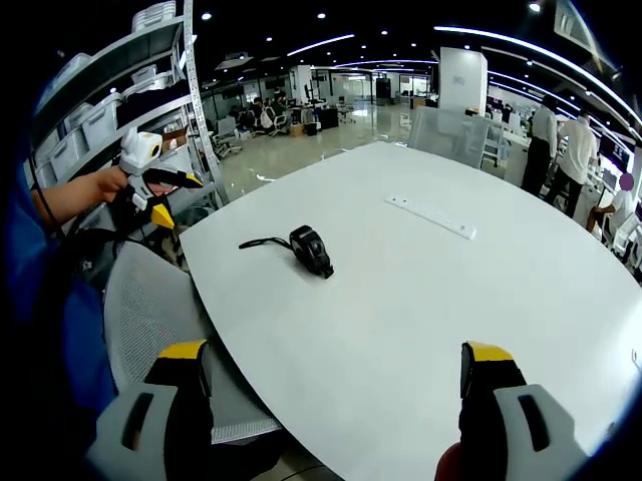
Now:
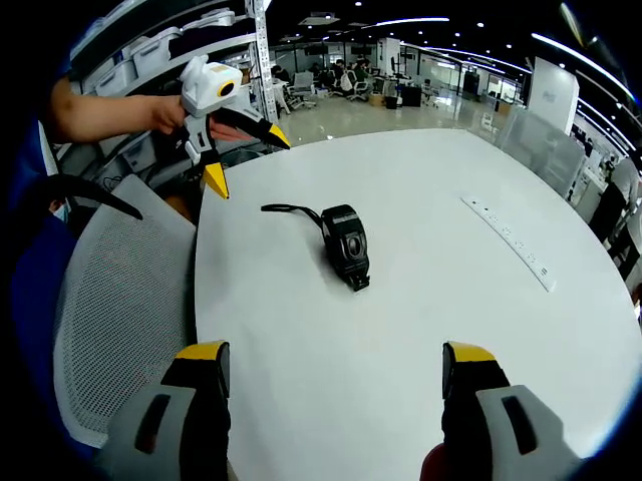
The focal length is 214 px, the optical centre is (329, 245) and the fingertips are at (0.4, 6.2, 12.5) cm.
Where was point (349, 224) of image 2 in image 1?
[310, 236]
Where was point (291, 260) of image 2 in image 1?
[274, 274]
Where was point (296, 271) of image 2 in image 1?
[280, 280]
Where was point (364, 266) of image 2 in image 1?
[327, 260]
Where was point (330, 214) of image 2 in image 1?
[296, 233]
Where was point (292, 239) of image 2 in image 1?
[270, 261]
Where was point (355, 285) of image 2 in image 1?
[325, 274]
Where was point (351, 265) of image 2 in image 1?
[318, 261]
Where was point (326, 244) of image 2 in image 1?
[297, 256]
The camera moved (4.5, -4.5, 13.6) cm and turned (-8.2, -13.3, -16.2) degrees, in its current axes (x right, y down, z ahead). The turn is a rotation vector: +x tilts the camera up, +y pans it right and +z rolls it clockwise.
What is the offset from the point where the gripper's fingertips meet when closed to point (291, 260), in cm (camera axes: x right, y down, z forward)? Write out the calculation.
Same point in image 1: (274, 274)
Lens distortion: small
Without the rotation = (274, 274) rotated by (8.2, 13.3, 16.2) degrees = (323, 234)
Parallax in x = 323 - 291 = 32 px
Pixels from centre = 323 - 329 = -6 px
Depth = (focal length * move right - pixels from centre * move ahead) / parallax = (214 * 4.5 - (-6) * 13.6) / 32 = (963 - (-81.6)) / 32 = 1044.6 / 32 = 32.6 cm
Right of the camera = (x - centre x) * depth / focal length = (291 - 329) * 32.6 / 214 = -5.8 cm
Down from the camera = (y - centre y) * depth / focal length = (260 - 245) * 32.6 / 214 = 2.3 cm
Offset = (right, down, depth) - fingertips = (-5.8, 2.3, 32.6) - (0.4, 6.2, 12.5) = (-6.2, -3.9, 20.1) cm
Between the fingers? no
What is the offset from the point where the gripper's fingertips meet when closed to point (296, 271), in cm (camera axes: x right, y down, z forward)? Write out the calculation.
Same point in image 1: (280, 280)
Lens distortion: small
Without the rotation = (280, 280) rotated by (8.2, 13.3, 16.2) degrees = (327, 241)
Parallax in x = 327 - 296 = 31 px
Pixels from centre = 327 - 329 = -2 px
Depth = (focal length * move right - pixels from centre * move ahead) / parallax = (214 * 4.5 - (-2) * 13.6) / 31 = (963 - (-27.2)) / 31 = 990.2 / 31 = 31.9 cm
Right of the camera = (x - centre x) * depth / focal length = (296 - 329) * 31.9 / 214 = -4.9 cm
Down from the camera = (y - centre y) * depth / focal length = (271 - 245) * 31.9 / 214 = 3.9 cm
Offset = (right, down, depth) - fingertips = (-4.9, 3.9, 31.9) - (0.4, 6.2, 12.5) = (-5.3, -2.3, 19.4) cm
Between the fingers? no
